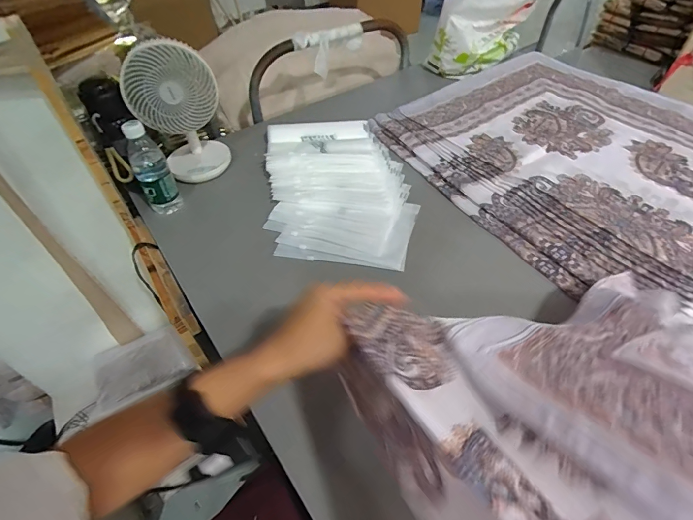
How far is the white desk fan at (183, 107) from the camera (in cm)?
78.1
